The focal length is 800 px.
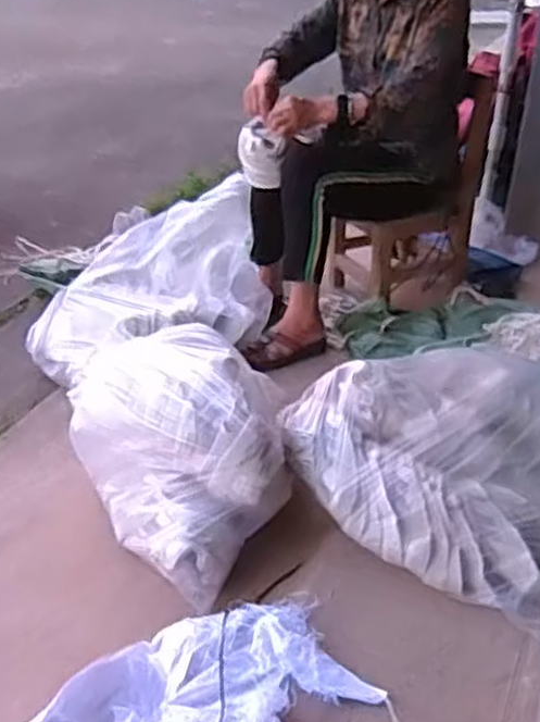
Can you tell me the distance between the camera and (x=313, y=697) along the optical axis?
108.2cm

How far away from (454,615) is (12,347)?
145.2cm

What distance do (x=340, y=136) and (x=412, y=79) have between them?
0.649 feet

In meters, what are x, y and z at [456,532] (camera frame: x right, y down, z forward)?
(0.293, 0.270, 1.258)

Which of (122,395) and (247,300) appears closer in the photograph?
(122,395)

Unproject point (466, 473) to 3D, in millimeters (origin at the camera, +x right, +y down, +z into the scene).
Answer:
(321, 185, 1318)

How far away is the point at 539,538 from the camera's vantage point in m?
1.260

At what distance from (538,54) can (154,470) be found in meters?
1.716

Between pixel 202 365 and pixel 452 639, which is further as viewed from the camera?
pixel 202 365

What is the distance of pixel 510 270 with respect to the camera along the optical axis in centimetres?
240.9

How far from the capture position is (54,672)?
1161 mm

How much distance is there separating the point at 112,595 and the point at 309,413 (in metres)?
0.465

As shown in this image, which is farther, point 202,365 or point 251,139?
point 251,139

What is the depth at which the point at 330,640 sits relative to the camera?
117.4 centimetres

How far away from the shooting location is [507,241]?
8.392 feet

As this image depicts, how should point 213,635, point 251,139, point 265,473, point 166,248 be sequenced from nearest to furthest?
1. point 213,635
2. point 265,473
3. point 251,139
4. point 166,248

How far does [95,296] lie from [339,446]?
88.3cm

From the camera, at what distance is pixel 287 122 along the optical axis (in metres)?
1.880

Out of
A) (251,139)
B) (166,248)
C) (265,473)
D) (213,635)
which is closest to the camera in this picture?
(213,635)

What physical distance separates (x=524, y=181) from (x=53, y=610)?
195.2 cm

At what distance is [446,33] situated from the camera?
1863mm

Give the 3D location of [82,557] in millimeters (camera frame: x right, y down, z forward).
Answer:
(-344, 359, 1429)

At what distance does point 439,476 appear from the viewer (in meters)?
1.296
